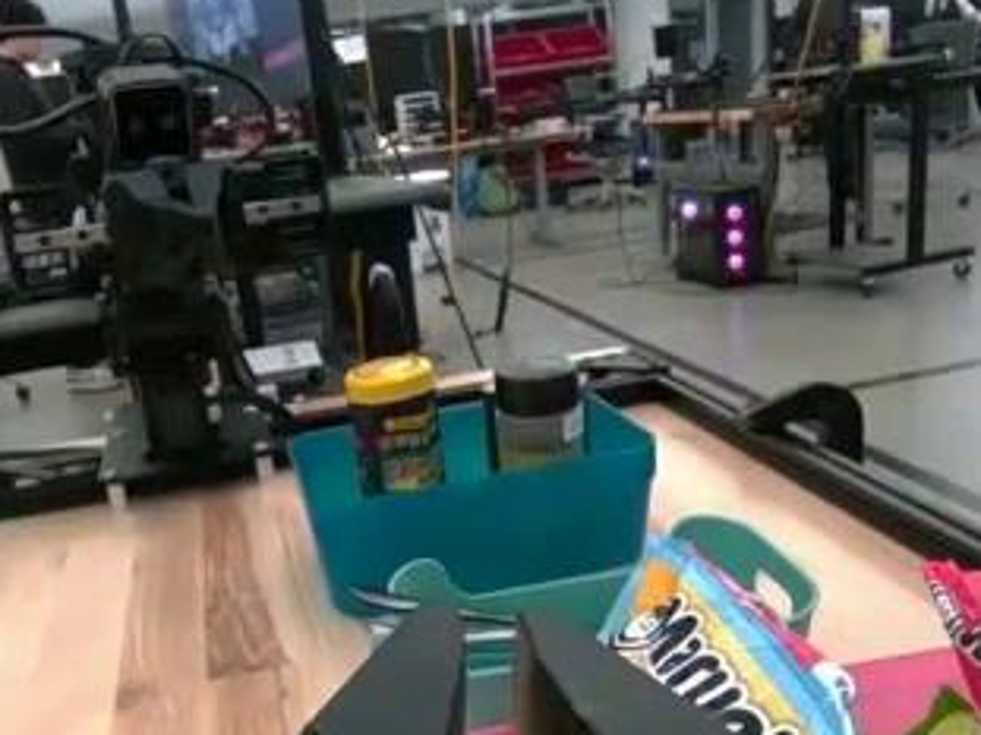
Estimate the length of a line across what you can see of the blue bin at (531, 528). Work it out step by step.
Physical size ≈ 17.8 cm
Edge pixels: (313, 527), (655, 467)
Apparent size = √((655 - 313)² + (527 - 467)²) = 347 px
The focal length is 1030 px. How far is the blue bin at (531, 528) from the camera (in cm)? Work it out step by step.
Depth = focal length · physical size / apparent size = 1030 · 17.8 / 347 = 52.8 cm
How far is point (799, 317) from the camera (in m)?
4.26
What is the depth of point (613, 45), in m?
5.12
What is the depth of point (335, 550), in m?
0.51
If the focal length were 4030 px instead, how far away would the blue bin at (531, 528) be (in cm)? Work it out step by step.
Depth = focal length · physical size / apparent size = 4030 · 17.8 / 347 = 206.7 cm
